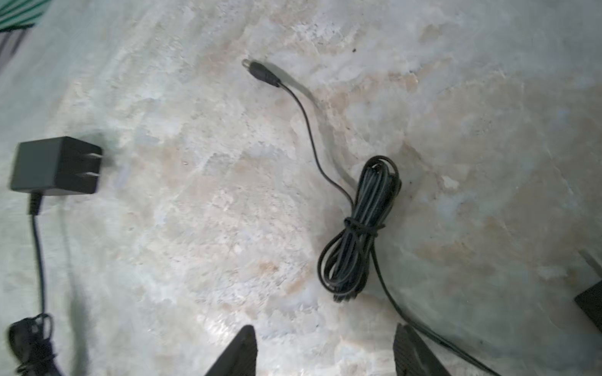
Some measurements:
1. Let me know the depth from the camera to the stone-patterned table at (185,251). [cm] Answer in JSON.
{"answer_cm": 17.2}
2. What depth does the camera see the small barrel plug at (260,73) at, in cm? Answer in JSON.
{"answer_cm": 17.3}
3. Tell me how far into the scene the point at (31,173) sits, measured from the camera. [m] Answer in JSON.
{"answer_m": 0.199}
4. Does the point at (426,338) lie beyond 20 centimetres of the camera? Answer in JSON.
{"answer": false}
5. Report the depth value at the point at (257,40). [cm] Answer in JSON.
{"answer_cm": 18.4}
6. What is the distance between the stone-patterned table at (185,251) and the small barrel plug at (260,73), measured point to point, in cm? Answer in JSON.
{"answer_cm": 11.8}
